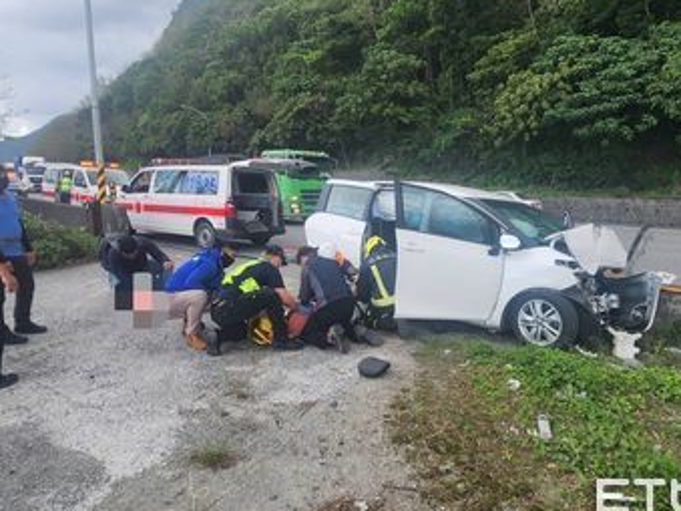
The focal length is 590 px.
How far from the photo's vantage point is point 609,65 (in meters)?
15.7

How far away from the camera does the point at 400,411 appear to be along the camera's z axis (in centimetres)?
405

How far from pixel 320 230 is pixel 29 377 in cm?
410

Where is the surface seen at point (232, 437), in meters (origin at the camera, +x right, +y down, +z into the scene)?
(-0.70, 1.17, 3.81)

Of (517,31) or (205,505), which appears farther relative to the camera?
(517,31)

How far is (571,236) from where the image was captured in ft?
17.9

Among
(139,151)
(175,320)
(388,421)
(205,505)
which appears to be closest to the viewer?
(205,505)

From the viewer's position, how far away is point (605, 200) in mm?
16254

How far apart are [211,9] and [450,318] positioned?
146 feet

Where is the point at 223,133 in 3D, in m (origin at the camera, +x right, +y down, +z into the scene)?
(-5.96, -6.25, 30.48)

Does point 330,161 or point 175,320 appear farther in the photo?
point 330,161

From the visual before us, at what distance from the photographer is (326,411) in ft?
13.5

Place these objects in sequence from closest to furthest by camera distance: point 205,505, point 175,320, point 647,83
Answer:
1. point 205,505
2. point 175,320
3. point 647,83

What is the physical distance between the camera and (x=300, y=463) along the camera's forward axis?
3447mm

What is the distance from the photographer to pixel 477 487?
3.05 metres

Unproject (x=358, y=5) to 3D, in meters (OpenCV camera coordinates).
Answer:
(0.78, -10.46, 24.64)

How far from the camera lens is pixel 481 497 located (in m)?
2.96

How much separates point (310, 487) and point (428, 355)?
2.26 meters

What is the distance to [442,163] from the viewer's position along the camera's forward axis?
834 inches

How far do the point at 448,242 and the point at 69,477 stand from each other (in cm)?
368

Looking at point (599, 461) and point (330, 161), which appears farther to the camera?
point (330, 161)

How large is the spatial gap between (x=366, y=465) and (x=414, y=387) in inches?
46.7

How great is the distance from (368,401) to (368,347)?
1.29 metres
